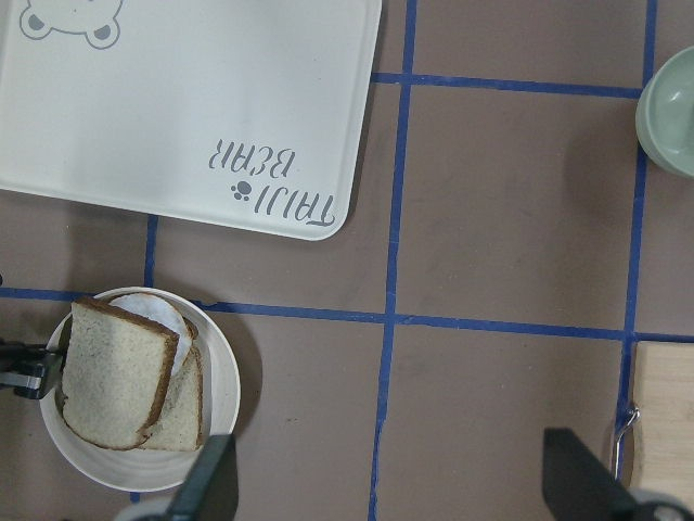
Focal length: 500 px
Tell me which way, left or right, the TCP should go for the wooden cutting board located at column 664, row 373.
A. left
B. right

B

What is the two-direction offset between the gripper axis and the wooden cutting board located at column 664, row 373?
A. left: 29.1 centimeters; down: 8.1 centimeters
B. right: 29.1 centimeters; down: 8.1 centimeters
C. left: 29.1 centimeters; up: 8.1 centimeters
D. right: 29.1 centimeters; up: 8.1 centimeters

B

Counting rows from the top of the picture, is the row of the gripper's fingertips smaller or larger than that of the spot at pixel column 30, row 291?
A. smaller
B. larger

B

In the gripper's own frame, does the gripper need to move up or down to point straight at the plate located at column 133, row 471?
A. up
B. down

B

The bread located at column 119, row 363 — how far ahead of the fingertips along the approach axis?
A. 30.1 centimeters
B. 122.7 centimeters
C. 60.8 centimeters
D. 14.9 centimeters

A

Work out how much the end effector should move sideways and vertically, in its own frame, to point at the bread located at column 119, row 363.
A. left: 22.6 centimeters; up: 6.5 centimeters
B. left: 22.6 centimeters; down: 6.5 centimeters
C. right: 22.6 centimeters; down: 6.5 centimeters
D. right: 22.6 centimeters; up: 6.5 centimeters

B

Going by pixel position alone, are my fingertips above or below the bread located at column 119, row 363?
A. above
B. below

B

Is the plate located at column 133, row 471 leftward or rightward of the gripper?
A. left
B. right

A

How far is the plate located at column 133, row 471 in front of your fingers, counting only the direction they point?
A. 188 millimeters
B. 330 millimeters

B

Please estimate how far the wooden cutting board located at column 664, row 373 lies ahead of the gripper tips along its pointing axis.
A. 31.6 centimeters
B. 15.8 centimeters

A

